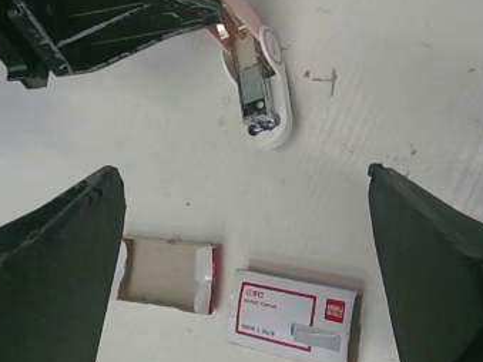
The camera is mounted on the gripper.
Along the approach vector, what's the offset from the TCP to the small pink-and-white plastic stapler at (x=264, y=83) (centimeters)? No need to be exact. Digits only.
12
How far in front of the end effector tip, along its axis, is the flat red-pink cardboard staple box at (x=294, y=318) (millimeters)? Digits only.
14
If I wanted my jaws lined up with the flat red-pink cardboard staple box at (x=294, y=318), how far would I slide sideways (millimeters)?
right by 22
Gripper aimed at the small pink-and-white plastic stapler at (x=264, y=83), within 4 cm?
no
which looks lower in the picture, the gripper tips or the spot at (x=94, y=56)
the gripper tips
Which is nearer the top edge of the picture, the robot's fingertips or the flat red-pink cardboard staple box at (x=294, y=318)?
the robot's fingertips
